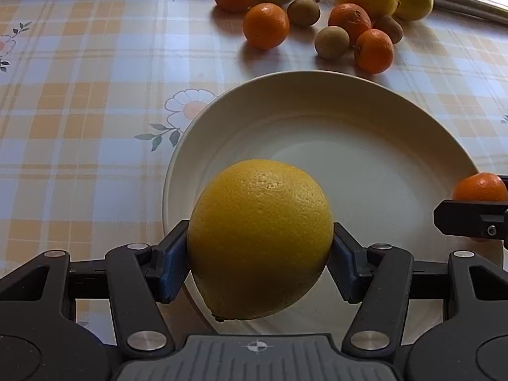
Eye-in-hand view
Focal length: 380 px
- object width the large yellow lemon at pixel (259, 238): 5.1 centimetres.
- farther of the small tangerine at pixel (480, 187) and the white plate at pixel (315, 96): The white plate.
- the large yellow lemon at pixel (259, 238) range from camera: 11.0 centimetres.
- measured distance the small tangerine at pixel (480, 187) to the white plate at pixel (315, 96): 11.9 centimetres.
